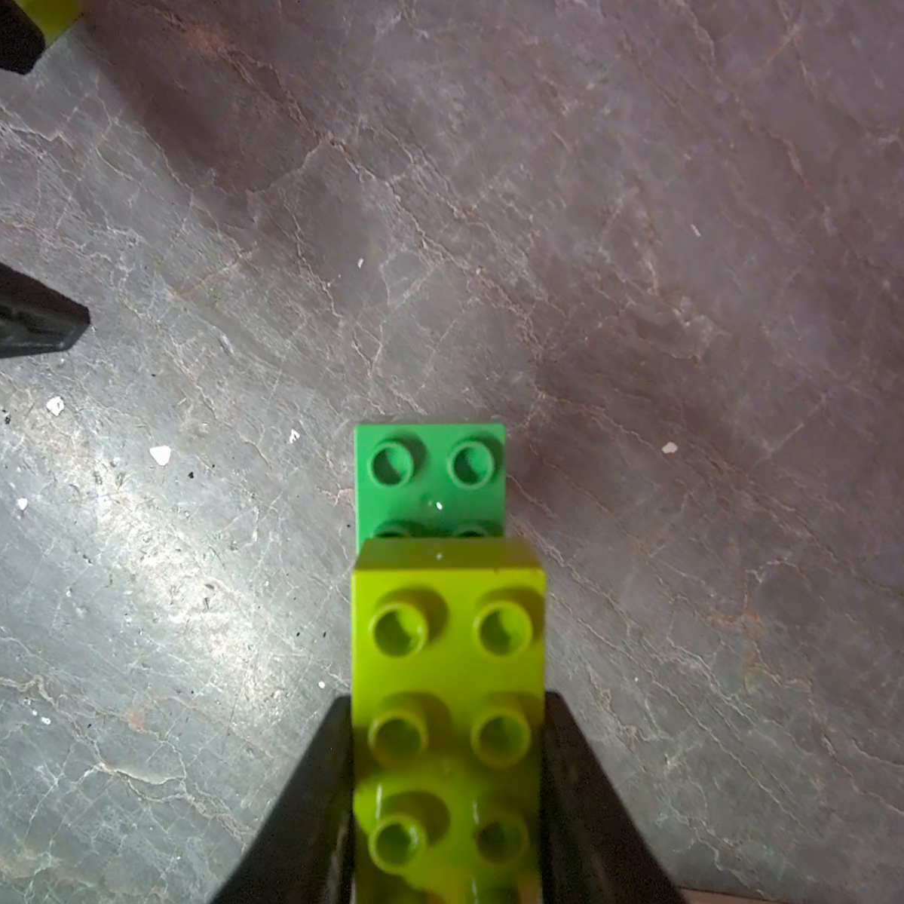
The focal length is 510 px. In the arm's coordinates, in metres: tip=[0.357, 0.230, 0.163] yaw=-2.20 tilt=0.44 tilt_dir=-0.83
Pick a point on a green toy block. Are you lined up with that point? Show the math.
Green toy block: pixel (448, 598)
Spot straight below the gripper: (441, 732)
Offset right in the picture ≈ -0.001 m
Offset up in the picture ≈ 0.028 m
Picture right, in the arm's axes = (cos(yaw), sin(yaw)) = (cos(-2.20), sin(-2.20)) = (-0.589, -0.808)
Picture up, in the arm's axes = (-sin(yaw), cos(yaw)) = (0.808, -0.589)
Move = offset right × picture right + offset up × picture up = -0.001 × (-0.589, -0.808) + 0.028 × (0.808, -0.589) = (0.023, -0.016) m
Target = tip + move = (0.357, 0.230) + (0.023, -0.016) = (0.380, 0.214) m
Length of the move = √(0.023² + (-0.016)²) = 0.028 m
Lined up (within 0.02 m)? 0.028 ≥ 0.02, so no
